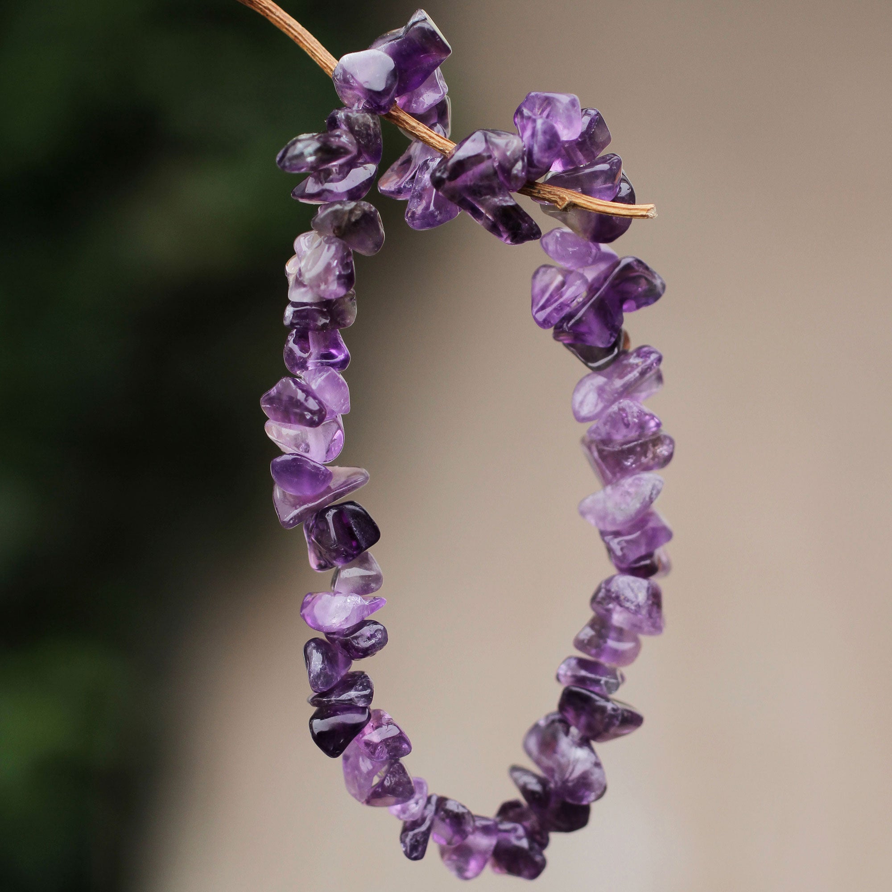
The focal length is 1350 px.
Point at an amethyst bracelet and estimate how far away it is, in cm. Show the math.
Pixel: (597, 399)
Endpoints: (423, 12), (491, 868)
Span in the image = sqrt((491 - 423)**2 + (868 - 12)**2) = 859 px
True span ~ 8.1 cm
Distance = focal length * true span / span in the image = 1350 * 8.1 / 859 = 12.7 cm
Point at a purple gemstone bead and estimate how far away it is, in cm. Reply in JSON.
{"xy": [565, 760], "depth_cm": 13.8}
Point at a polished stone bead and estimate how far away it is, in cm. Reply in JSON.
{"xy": [312, 503], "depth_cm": 12.8}
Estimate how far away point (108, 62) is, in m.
0.174
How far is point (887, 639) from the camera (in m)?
0.185
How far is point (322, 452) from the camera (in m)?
0.128
